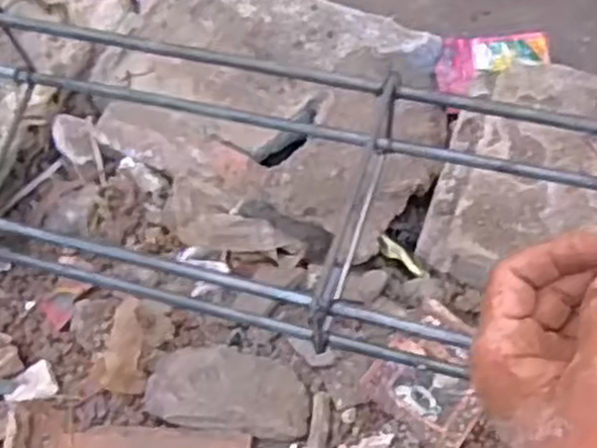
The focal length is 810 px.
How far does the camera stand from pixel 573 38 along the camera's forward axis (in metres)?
0.859

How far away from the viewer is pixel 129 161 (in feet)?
2.402

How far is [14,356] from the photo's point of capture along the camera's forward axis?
2.049ft

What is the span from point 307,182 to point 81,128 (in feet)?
0.809

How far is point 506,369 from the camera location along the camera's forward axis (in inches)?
11.91

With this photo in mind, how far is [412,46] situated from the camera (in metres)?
0.794

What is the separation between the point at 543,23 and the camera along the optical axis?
2.881 ft

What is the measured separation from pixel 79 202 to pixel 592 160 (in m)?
0.437

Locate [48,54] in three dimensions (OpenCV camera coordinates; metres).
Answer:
(-0.235, -0.158, 0.805)

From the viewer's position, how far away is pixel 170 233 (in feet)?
2.213

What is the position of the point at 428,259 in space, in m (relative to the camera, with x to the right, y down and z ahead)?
(0.108, 0.031, 0.654)

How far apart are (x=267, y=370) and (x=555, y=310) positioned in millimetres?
296

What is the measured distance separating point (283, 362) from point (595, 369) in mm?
339

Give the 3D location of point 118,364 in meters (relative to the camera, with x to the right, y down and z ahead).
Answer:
(-0.131, 0.105, 0.592)

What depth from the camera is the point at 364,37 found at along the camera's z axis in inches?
31.19

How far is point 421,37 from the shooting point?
799mm
